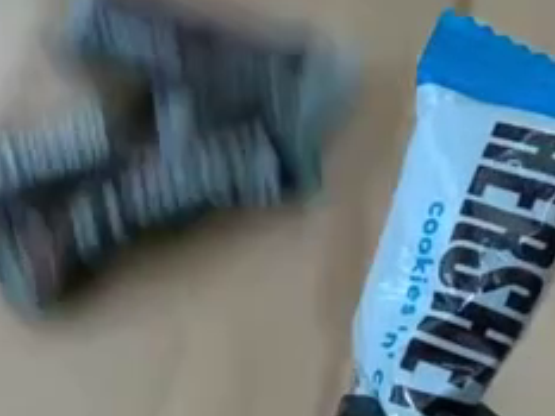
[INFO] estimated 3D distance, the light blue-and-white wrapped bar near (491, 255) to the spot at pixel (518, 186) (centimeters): 1.0
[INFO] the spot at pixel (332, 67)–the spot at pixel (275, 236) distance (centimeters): 4.9
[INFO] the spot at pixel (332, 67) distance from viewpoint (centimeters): 20.9
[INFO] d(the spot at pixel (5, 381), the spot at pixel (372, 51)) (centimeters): 13.0
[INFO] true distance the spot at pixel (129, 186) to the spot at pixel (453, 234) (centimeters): 11.3
